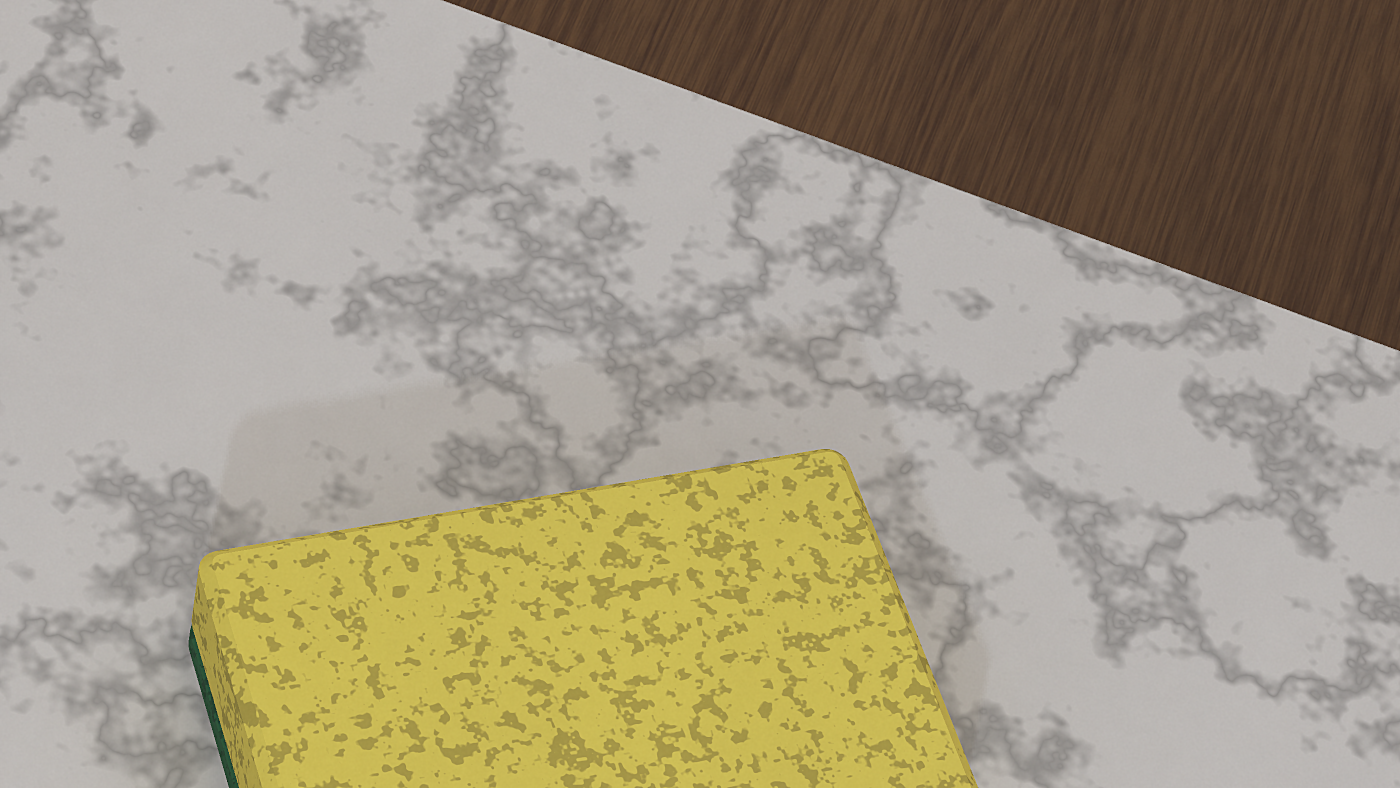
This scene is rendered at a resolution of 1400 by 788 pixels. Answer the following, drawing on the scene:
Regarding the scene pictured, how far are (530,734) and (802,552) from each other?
0.059 metres

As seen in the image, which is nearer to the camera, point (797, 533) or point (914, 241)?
point (797, 533)

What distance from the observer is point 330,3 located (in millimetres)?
772

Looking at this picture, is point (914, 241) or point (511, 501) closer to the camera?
point (511, 501)

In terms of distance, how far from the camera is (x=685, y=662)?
26.35 inches

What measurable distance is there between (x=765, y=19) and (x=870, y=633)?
1.141 m

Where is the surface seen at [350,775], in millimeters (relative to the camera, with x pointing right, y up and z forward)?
(-54, -59, 647)

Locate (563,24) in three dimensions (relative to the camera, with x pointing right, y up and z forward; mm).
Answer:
(-58, 157, 1781)

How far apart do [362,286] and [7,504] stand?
7.8 centimetres

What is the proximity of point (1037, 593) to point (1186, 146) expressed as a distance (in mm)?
1100

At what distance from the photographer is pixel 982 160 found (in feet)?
5.828

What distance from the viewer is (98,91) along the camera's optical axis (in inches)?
29.54

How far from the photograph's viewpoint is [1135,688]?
71.3cm

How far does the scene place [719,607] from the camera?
0.677 m

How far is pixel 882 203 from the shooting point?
2.515 ft

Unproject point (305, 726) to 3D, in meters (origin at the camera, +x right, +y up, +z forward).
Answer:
(-0.061, -0.052, 0.650)

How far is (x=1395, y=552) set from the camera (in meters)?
0.739

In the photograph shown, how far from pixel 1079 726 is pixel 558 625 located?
0.315 ft

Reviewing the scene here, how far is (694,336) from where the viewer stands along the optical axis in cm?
74.1
